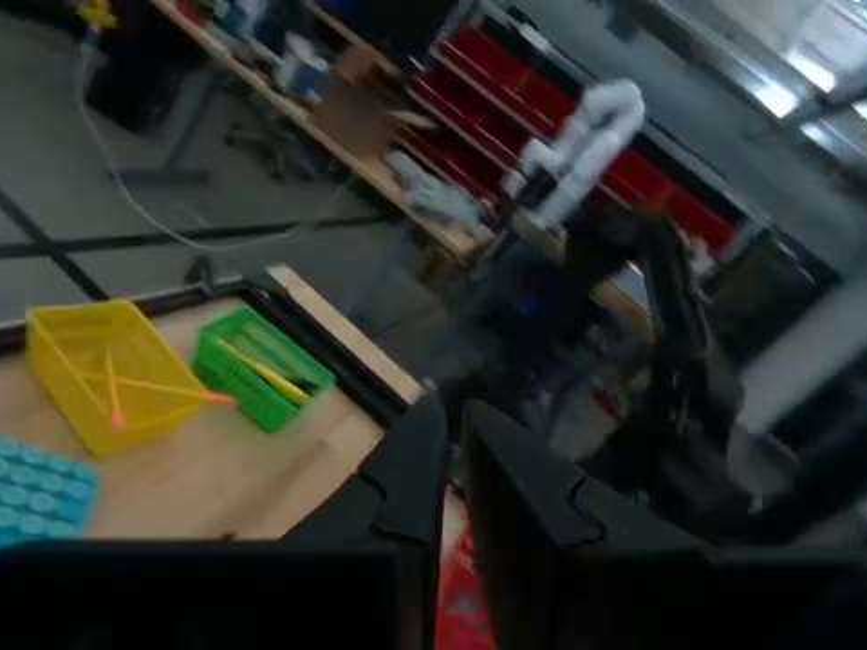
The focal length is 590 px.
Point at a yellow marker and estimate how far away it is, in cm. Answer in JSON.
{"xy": [279, 381], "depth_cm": 69.1}
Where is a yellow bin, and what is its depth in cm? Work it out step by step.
Location: (94, 336)
Endpoints: (56, 402), (154, 331)
Size in the image = √((154 − 56)² + (402 − 331)²) = 121 px
True size ≈ 11.8 cm
Distance from the camera = focal length × true size / size in the image = 590 × 11.8 / 121 = 57.5 cm
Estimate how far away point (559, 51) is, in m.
4.232
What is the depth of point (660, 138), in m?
4.157
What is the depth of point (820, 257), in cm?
427.7
